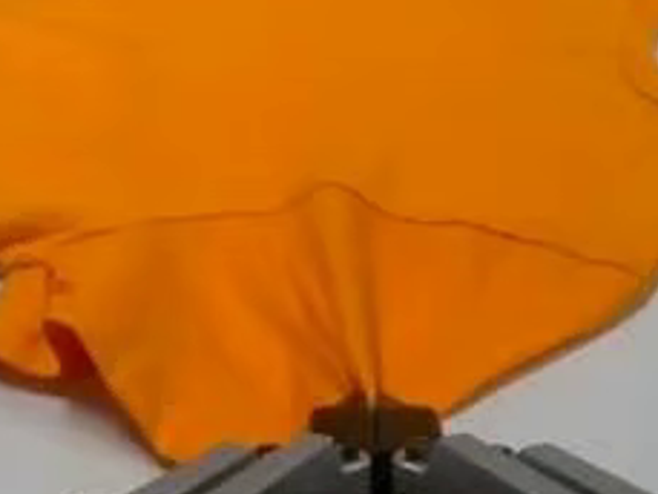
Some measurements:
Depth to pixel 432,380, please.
25.1 cm

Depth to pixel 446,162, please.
33.4 cm

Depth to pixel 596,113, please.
36.5 cm

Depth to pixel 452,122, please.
36.2 cm

